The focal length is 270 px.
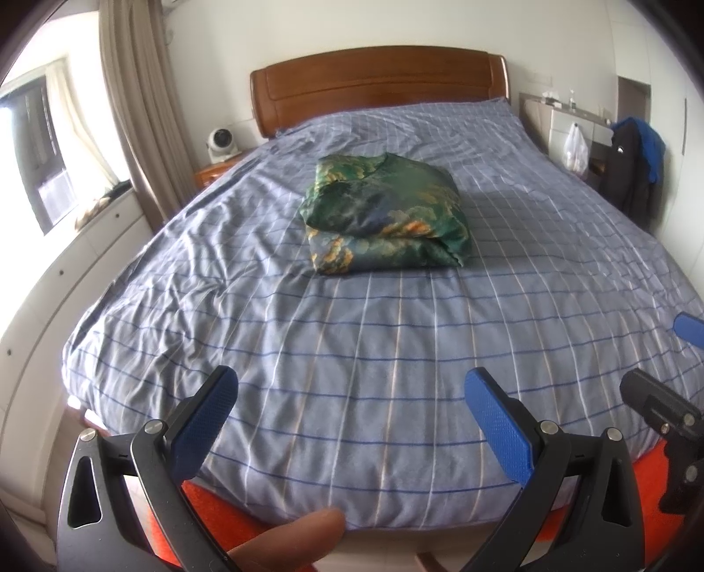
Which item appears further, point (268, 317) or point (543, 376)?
point (268, 317)

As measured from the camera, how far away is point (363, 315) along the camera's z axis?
1.203 feet

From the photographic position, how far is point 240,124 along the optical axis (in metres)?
1.74

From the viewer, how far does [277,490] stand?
210 mm

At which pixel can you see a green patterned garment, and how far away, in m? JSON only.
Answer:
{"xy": [387, 220], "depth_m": 0.374}

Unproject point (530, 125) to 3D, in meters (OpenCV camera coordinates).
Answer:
(1.338, -1.217, 1.383)

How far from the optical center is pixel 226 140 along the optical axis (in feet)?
5.47

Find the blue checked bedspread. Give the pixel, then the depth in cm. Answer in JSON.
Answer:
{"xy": [352, 351], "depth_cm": 32.6}

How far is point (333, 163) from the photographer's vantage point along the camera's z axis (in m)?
0.46

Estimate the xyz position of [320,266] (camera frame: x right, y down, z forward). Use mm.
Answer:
(-43, -38, 423)

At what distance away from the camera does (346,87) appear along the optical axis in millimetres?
1422

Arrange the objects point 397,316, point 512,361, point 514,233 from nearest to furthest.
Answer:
1. point 512,361
2. point 397,316
3. point 514,233

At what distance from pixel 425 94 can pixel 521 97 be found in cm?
83.7

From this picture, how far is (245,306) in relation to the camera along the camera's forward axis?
40.8cm

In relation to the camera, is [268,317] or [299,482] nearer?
[299,482]

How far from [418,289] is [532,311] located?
0.574 feet

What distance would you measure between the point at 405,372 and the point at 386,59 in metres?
1.89

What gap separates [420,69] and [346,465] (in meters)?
2.01

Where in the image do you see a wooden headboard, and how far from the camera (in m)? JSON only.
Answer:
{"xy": [379, 83], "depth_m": 1.391}

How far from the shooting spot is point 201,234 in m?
0.60
